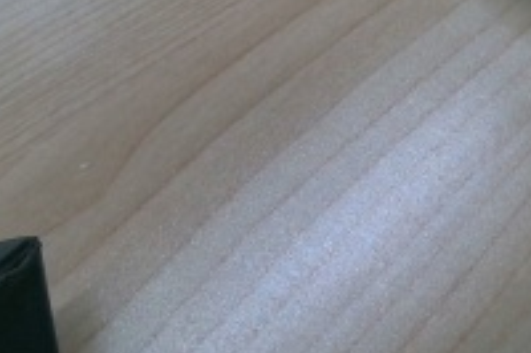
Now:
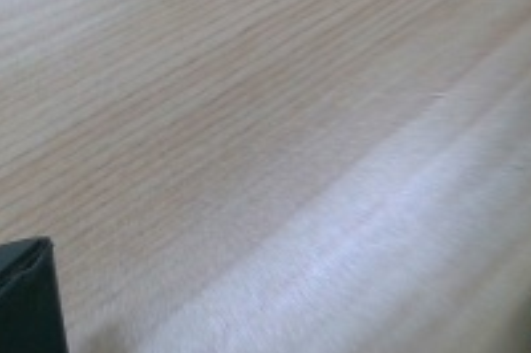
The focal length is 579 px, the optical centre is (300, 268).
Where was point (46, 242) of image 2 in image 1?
on the gripper
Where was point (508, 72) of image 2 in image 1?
out of view
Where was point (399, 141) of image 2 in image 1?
out of view
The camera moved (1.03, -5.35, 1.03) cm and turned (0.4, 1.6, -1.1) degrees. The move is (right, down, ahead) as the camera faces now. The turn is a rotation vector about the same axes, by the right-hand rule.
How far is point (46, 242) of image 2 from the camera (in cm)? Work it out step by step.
Match in image 1: it moves with the camera, so can't triangulate
Depth by eye ≈ 8.3 cm
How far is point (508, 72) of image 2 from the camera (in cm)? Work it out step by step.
Match in image 1: out of view, so can't triangulate
Depth by eye ≈ 14.0 cm
